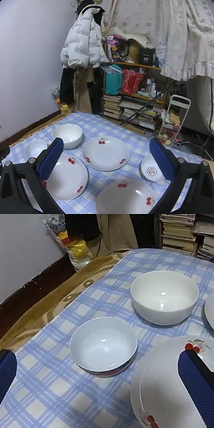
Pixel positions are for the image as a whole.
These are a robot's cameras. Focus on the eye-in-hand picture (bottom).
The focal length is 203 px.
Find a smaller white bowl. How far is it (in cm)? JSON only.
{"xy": [103, 345], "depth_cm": 37.3}
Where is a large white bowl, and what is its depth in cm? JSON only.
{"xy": [164, 301], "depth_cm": 42.8}
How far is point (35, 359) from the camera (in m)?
0.381
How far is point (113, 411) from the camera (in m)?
0.278
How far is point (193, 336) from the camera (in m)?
0.325
